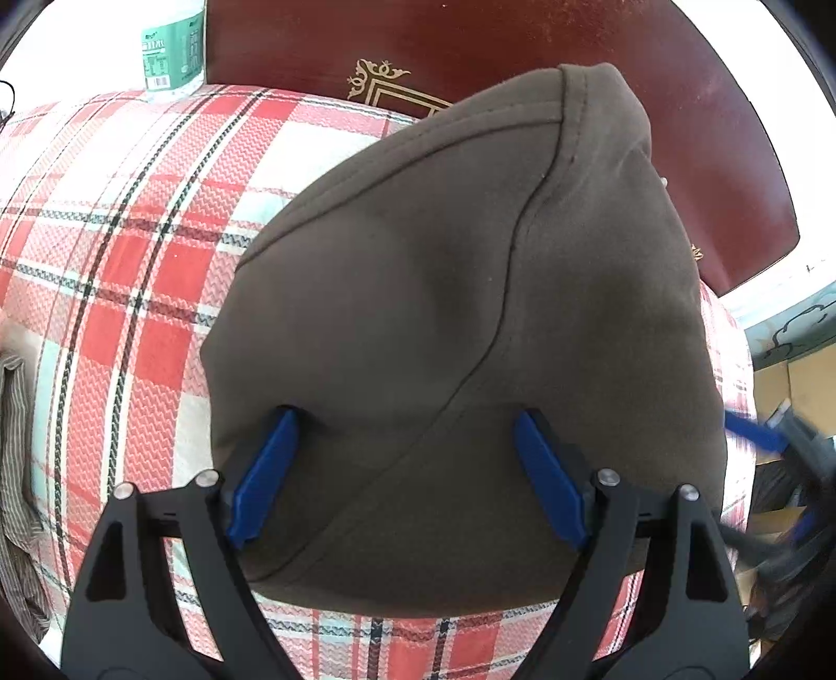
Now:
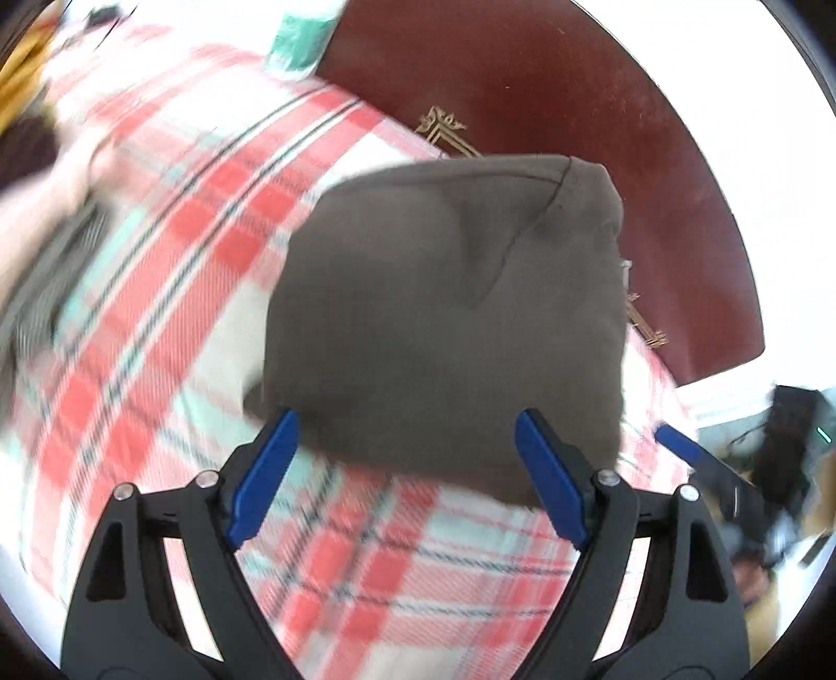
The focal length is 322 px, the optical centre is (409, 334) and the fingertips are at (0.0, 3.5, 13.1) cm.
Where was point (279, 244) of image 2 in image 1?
[208, 321]
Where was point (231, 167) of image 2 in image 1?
[127, 238]
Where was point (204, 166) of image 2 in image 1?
[99, 250]
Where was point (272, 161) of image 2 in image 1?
[171, 209]
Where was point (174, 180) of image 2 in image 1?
[72, 285]
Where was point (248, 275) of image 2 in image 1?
[186, 384]
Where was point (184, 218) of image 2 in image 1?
[94, 332]
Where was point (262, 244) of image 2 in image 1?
[187, 330]
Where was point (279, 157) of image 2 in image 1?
[178, 200]
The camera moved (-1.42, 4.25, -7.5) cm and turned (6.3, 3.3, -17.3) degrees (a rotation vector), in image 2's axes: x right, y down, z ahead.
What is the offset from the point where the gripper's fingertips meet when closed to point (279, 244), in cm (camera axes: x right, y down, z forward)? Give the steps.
Same point in image 1: (208, 321)
Lens distortion: too large to triangulate
Estimated depth ≈ 21.6 cm
Right of the camera ≈ -9.5 cm
Down from the camera ≈ -6.7 cm
Offset = (right, down, depth) - fingertips = (-9.5, -6.7, 21.6) - (0.0, 3.5, 13.1) = (-9.5, -10.2, 8.5) cm
Between the fingers? no
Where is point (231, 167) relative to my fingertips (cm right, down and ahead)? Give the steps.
Same point in image 1: (127, 238)
Lens distortion: too large to triangulate
Estimated depth ≈ 21.2 cm
Right of the camera ≈ -14.8 cm
Down from the camera ≈ -14.0 cm
Offset = (right, down, depth) - fingertips = (-14.8, -14.0, 21.2) - (0.0, 3.5, 13.1) = (-14.8, -17.5, 8.1) cm
Between the fingers? no
